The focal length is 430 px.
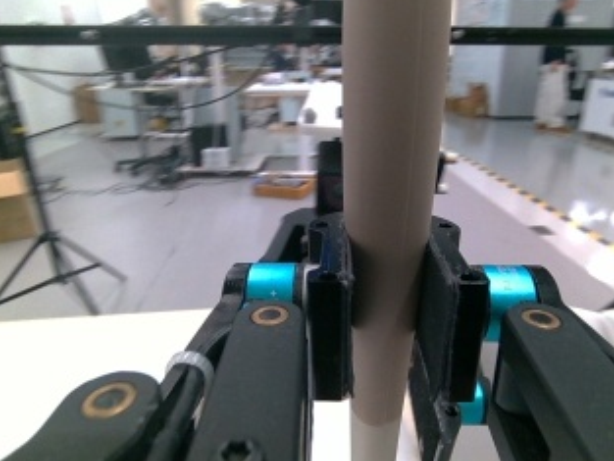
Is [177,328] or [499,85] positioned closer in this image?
[177,328]

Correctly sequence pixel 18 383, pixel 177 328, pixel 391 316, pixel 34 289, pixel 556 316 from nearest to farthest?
pixel 556 316, pixel 391 316, pixel 18 383, pixel 177 328, pixel 34 289

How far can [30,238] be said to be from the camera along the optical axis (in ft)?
7.610

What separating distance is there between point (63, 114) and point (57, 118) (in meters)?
0.092

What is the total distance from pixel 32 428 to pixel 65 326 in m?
0.167

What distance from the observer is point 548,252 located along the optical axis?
2110 mm

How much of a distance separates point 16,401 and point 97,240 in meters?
2.071

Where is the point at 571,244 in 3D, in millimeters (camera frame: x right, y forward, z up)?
(1436, 2192, -75)

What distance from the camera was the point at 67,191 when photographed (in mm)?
3120

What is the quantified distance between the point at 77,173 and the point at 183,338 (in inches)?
138.70

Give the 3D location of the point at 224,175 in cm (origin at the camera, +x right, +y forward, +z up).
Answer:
(-64.2, 343.1, 43.4)

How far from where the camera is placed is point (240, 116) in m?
3.592

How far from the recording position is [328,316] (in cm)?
7.6

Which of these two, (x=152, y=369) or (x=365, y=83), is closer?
(x=365, y=83)

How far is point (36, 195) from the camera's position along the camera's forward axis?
4.963 ft

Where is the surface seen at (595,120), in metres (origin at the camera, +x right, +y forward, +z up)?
(2.872, 3.999, 1.094)

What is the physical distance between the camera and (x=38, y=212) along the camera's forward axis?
60.55 inches

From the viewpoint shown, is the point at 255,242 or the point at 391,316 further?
the point at 255,242

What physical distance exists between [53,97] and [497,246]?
4.512 meters

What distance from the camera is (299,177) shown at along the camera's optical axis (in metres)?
3.134

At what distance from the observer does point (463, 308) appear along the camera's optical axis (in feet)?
0.243

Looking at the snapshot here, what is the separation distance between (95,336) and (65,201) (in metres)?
2.790

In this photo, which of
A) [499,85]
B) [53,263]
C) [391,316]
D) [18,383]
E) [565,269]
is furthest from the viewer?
[499,85]
